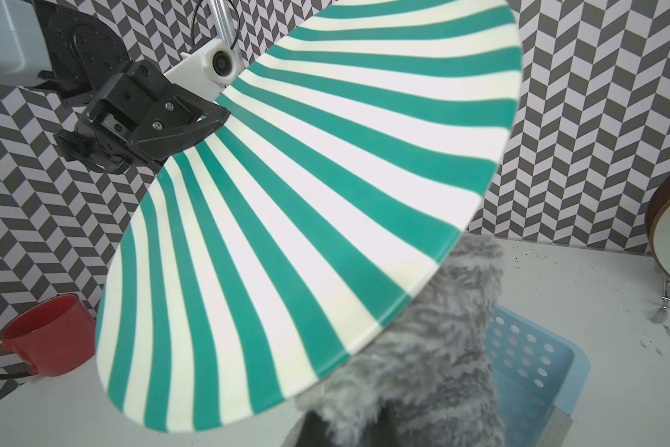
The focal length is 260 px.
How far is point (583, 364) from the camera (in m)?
0.222
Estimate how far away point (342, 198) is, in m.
0.092
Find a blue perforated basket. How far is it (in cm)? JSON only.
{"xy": [526, 359], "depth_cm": 26.3}
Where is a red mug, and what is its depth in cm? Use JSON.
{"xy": [47, 334], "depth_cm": 38.1}
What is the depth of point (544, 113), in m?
0.411
